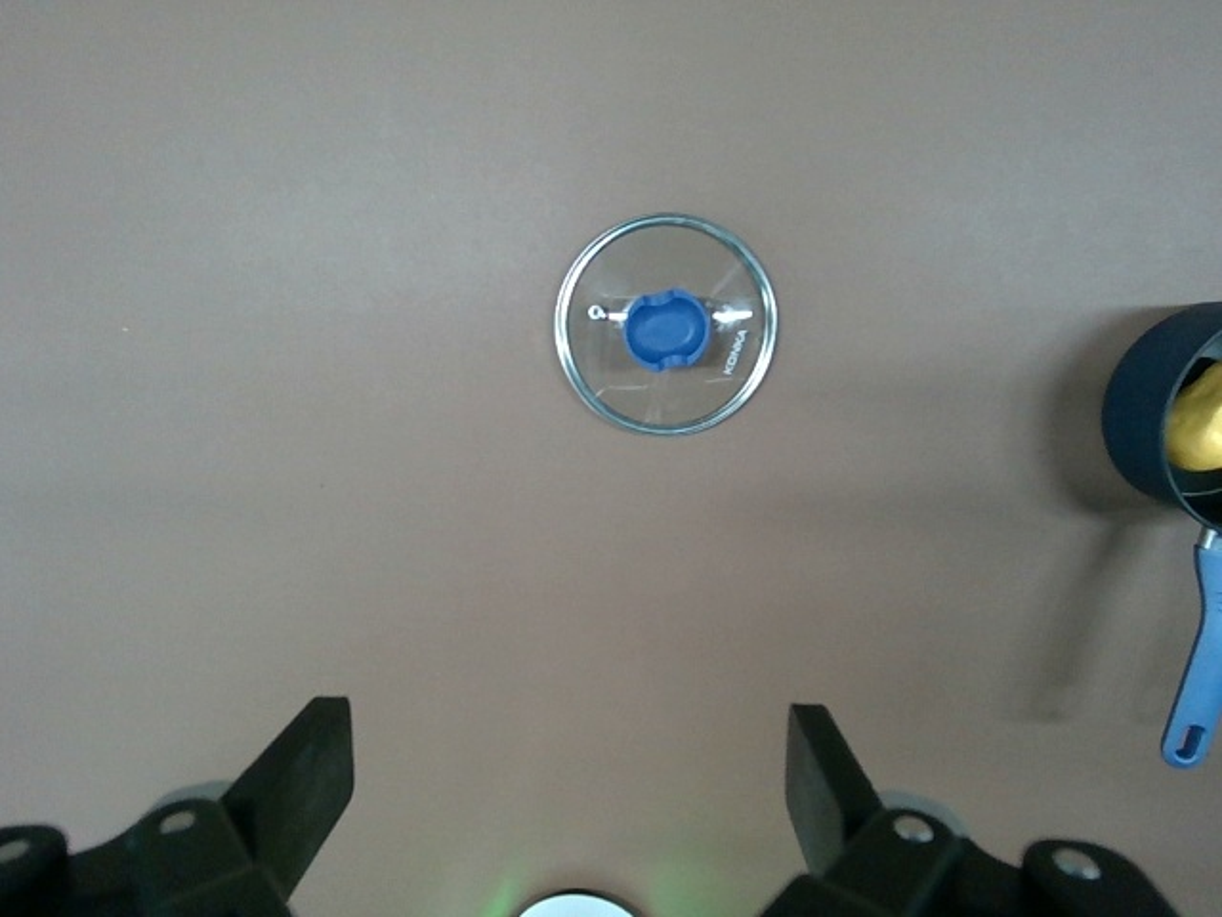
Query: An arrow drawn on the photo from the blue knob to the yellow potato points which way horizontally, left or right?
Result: Right.
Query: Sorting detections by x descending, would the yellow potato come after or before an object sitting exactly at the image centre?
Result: Before.
